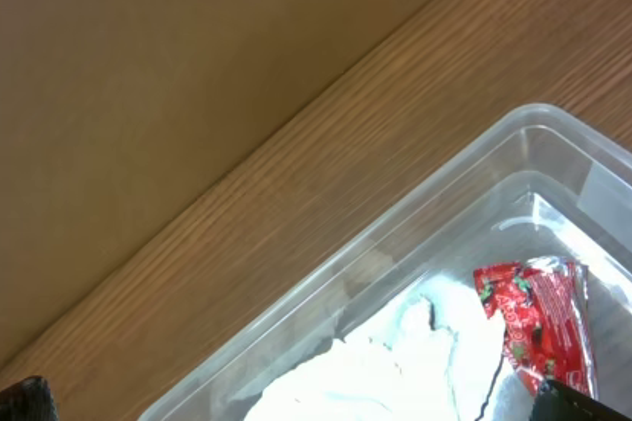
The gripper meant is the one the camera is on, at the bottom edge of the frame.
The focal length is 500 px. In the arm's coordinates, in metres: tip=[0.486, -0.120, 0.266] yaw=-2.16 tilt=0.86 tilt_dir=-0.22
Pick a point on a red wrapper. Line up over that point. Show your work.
Red wrapper: pixel (533, 292)
Spot straight below the gripper: (446, 408)
Error right in the image ≈ 0.059 m
Error up in the image ≈ 0.070 m
Image right, in the arm's axes = (cos(yaw), sin(yaw)) = (cos(-2.16), sin(-2.16)) = (-0.556, -0.831)
Image up, in the arm's axes = (-sin(yaw), cos(yaw)) = (0.831, -0.556)
Move = error right · image right + error up · image up = 0.059 · (-0.556, -0.831) + 0.070 · (0.831, -0.556) = (0.025, -0.088) m
Target = tip + move = (0.486, -0.120) + (0.025, -0.088) = (0.511, -0.208) m
Length of the move = √(0.025² + (-0.088)²) = 0.091 m
Lined up before the move (within 0.02 m)? 0.091 ≥ 0.02, so no
